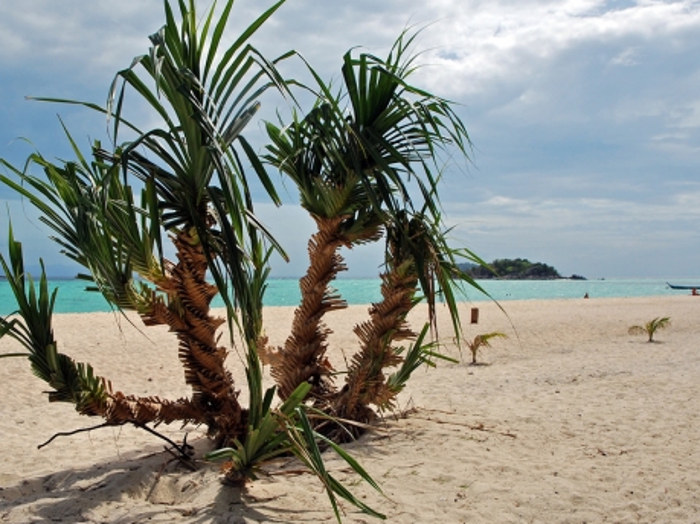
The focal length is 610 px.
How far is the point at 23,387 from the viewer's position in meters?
9.40

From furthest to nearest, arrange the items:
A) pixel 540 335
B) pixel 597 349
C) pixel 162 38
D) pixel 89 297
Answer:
1. pixel 89 297
2. pixel 540 335
3. pixel 597 349
4. pixel 162 38

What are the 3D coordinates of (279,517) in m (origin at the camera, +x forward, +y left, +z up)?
(3.55, 0.41, -1.50)

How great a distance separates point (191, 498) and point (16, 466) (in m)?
2.06

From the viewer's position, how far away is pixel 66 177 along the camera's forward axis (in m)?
3.97

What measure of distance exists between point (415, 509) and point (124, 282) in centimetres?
235

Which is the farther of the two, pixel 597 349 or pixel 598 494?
pixel 597 349

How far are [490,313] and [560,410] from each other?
18210 millimetres

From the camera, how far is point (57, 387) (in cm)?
385

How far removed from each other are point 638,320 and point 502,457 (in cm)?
1602

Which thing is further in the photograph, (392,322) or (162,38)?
(392,322)

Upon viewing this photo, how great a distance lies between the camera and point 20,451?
547 centimetres

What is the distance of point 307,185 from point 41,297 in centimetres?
204

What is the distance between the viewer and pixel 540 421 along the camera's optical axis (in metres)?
6.05

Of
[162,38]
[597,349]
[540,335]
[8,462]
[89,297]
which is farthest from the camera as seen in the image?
[89,297]

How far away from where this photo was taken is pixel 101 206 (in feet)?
10.9

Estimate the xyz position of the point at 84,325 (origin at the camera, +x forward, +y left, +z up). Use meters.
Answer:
(17.66, 7.82, -1.86)

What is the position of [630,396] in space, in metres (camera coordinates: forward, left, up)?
(7.20, -3.22, -1.56)

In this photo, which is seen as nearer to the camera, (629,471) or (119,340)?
(629,471)

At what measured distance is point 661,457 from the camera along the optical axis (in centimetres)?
481

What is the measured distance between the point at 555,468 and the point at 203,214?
3099 mm

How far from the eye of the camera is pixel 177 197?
3.66 metres

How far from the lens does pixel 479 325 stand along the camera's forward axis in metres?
19.2
